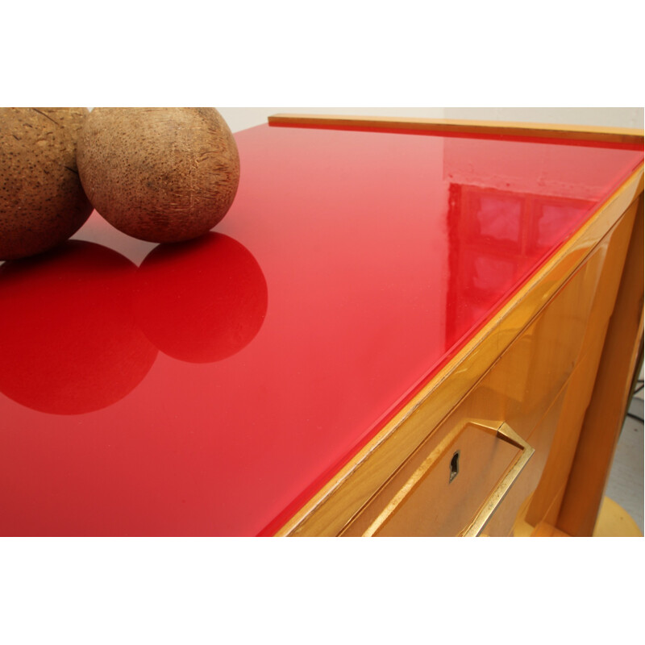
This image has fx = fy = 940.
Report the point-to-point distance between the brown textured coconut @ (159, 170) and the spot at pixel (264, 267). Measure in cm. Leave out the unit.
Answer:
10.8
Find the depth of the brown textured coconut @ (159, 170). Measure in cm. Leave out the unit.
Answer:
65.8
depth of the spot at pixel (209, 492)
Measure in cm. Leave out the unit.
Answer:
50.7
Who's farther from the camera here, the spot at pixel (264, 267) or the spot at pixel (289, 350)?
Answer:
spot at pixel (264, 267)
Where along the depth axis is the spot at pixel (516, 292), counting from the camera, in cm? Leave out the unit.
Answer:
66.2
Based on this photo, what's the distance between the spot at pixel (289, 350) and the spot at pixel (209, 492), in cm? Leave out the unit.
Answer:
12.3
